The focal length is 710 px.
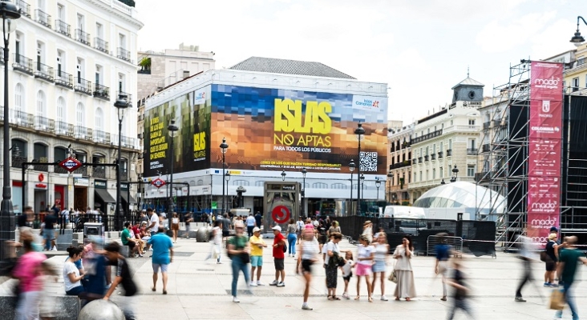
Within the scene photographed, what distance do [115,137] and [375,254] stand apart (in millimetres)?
40675

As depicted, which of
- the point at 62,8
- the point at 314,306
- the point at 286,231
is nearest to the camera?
the point at 314,306

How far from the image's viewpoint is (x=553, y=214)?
3127 centimetres

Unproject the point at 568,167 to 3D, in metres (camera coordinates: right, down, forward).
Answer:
(12.36, 0.34, 31.97)

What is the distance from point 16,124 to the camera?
40938 mm

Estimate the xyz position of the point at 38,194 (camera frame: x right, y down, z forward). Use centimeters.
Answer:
(-1576, 210, 4384)

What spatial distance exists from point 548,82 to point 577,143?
123 inches

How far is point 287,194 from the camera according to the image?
38.6 metres

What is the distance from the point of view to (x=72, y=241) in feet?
81.9

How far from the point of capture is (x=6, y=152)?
1652 cm

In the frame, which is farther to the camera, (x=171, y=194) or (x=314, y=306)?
(x=171, y=194)

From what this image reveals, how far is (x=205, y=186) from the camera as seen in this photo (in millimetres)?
77500

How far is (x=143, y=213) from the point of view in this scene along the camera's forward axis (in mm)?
37688

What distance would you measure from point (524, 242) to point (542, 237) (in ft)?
56.0

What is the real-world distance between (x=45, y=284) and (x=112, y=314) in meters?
0.97

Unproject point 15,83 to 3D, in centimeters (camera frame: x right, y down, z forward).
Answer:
(-1635, -451, 4181)

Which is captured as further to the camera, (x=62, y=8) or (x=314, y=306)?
(x=62, y=8)

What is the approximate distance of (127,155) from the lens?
55031mm

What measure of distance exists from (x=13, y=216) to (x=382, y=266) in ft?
27.1

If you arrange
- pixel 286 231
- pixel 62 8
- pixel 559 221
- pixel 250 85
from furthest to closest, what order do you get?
pixel 250 85
pixel 62 8
pixel 286 231
pixel 559 221

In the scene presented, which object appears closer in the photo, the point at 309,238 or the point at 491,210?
the point at 309,238

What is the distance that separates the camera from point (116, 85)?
54188 mm

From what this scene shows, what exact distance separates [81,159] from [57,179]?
3.90 metres
